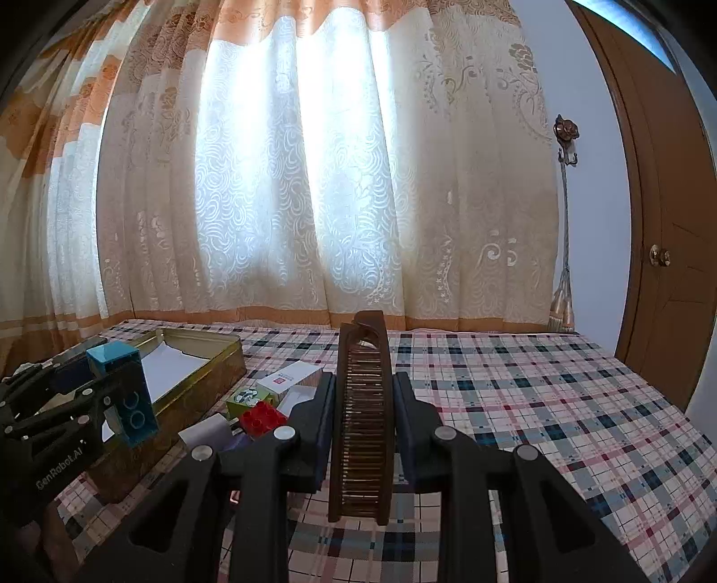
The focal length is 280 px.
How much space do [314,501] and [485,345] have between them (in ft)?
1.232

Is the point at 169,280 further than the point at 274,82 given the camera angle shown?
Yes

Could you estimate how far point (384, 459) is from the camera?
0.308 ft

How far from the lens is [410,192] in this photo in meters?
0.451

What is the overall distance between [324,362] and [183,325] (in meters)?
0.406

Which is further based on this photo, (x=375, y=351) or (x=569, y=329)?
(x=569, y=329)

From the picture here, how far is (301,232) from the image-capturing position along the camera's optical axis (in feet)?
1.570

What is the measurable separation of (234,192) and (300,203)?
0.173 meters

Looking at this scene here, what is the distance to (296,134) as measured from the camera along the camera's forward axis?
418mm

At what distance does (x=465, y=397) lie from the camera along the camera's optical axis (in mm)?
304

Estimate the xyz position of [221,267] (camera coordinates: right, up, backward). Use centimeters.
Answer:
(-29.9, 8.9, -52.8)

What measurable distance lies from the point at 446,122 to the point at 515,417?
47.1cm

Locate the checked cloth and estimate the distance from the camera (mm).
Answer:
(537, 403), 269 mm

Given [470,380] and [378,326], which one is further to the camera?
[470,380]

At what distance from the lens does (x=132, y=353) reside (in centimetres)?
12.7

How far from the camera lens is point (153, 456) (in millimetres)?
175

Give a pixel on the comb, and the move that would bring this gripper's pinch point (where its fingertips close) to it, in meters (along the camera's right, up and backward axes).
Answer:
[362,425], offset (-0.001, -0.009, 0.027)

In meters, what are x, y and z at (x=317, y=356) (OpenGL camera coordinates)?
(-0.070, -0.074, -0.423)

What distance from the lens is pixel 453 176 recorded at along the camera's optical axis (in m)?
0.419
